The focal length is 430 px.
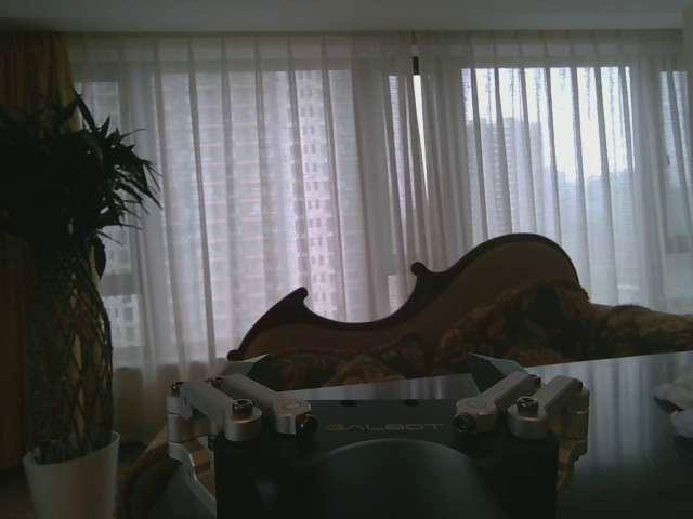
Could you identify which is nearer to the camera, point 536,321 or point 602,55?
point 536,321

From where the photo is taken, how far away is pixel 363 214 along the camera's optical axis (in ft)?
8.30

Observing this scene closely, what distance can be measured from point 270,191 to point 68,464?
1578mm

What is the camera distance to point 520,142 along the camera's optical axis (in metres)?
2.67

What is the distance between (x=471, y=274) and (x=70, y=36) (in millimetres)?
2432

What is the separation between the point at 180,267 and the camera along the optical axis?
2.40 metres

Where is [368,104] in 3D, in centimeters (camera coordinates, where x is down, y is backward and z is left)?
(-96.1, -253.5, -12.5)

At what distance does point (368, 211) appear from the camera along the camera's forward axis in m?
2.53

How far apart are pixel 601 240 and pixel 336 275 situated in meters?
1.72

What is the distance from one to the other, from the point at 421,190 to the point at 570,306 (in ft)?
3.76

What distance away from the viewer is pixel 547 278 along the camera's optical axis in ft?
5.94

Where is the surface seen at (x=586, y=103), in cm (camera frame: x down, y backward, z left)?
(-104.3, -271.4, -153.1)

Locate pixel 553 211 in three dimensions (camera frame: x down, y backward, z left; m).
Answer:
(-0.344, -2.693, -1.307)

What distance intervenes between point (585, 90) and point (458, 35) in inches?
35.29

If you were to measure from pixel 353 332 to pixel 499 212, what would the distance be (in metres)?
1.36

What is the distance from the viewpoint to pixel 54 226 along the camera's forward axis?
1620mm

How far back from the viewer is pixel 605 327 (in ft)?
5.57

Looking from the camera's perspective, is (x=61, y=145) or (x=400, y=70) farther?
(x=400, y=70)

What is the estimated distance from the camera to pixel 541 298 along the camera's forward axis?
69.17 inches

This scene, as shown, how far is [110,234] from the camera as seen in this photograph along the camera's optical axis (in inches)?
93.10

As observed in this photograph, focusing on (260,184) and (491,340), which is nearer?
(491,340)
